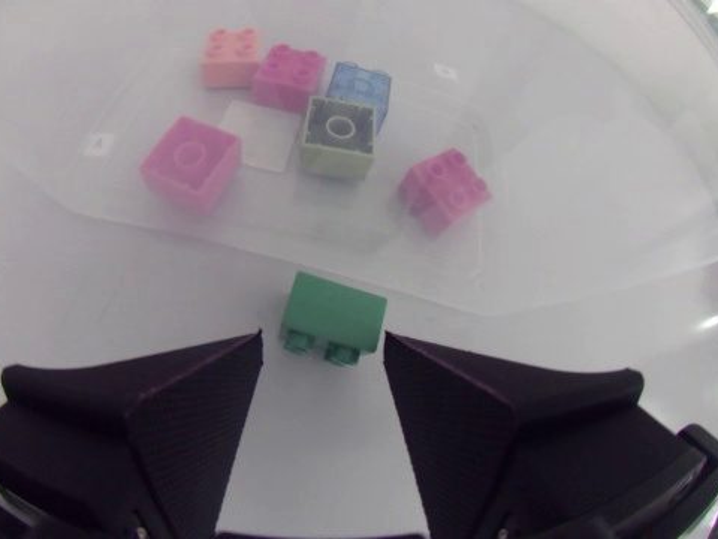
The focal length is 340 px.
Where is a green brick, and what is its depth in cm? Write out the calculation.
Pixel: (332, 316)
Edge pixels: (286, 308), (379, 337)
Span in pixels = sqrt((379 - 286)**2 + (337 - 308)**2) = 97 px
Real span ~ 3.1 cm
Distance from the camera = focal length * real span / span in pixels = 340 * 3.1 / 97 = 10.9 cm
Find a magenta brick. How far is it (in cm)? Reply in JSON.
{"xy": [462, 193], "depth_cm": 15.8}
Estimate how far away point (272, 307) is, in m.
0.13
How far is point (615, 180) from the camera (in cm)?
22.1
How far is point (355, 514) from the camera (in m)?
0.11
